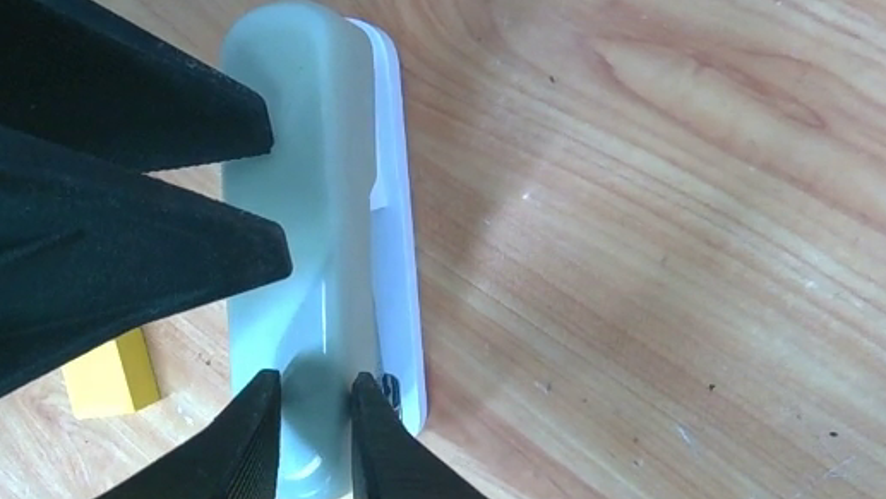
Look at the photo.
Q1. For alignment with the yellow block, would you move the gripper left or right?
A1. left

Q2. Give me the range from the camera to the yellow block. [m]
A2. 0.22 metres

